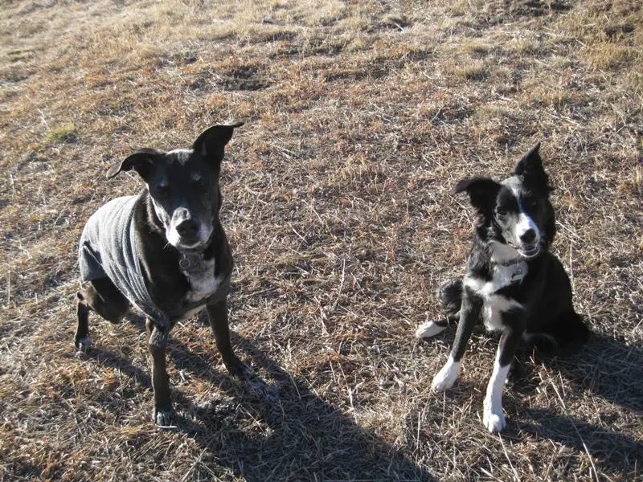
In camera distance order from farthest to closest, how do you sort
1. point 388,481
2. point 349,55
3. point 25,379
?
point 349,55, point 25,379, point 388,481

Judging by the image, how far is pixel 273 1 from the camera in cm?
1144

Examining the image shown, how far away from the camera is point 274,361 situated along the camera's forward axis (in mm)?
3758

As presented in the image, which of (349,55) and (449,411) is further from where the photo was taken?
(349,55)

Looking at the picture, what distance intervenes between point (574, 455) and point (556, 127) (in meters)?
4.16

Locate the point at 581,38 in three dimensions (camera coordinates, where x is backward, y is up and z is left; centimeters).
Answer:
(-761, 317, -406)

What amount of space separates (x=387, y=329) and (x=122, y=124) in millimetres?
5530

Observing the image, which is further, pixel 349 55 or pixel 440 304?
pixel 349 55

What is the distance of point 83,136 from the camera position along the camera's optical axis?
728cm

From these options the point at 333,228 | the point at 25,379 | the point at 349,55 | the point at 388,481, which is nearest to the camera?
the point at 388,481

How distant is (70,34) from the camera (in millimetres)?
12516

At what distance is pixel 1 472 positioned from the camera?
309cm

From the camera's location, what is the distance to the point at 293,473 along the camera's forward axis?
119 inches

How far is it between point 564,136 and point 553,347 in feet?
10.7

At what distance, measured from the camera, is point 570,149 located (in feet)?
18.1

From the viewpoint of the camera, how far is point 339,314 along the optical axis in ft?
13.4

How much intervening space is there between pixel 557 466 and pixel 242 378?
213 centimetres

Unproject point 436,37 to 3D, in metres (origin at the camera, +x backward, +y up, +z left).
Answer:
(-8.51, 3.56, -2.00)

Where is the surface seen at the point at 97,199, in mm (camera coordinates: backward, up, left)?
(-5816, 494, 2672)

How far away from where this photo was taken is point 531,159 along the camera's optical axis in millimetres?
3047

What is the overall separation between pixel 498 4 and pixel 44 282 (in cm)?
875

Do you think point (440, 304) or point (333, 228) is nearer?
point (440, 304)

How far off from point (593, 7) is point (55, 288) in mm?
8989
